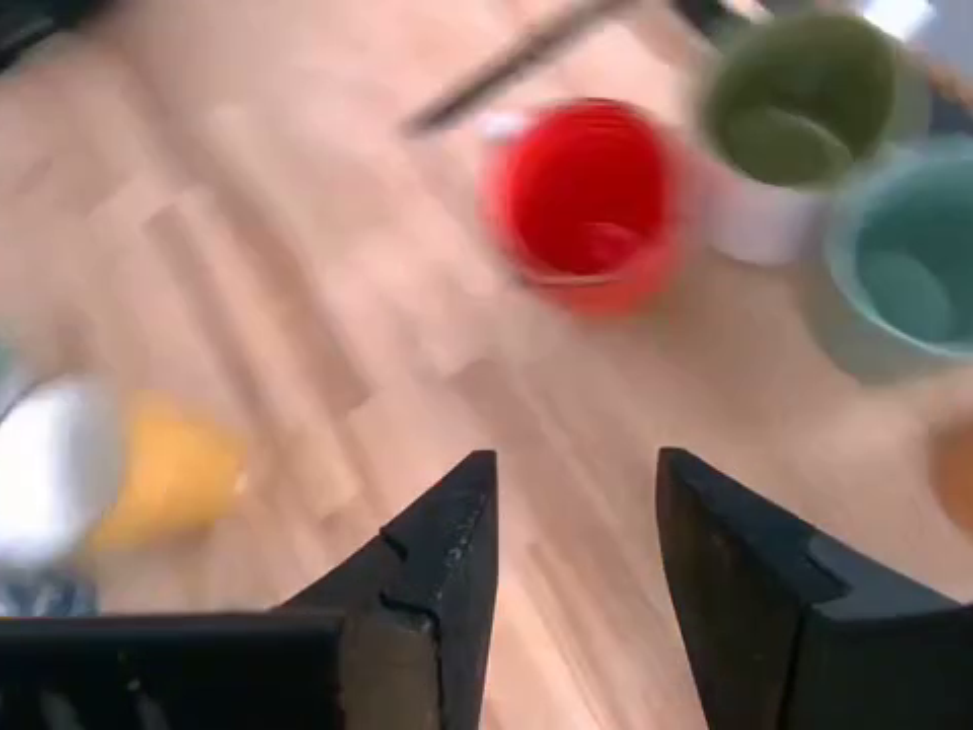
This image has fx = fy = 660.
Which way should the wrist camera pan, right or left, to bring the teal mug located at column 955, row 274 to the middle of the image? right
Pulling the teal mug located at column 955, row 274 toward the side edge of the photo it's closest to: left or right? right
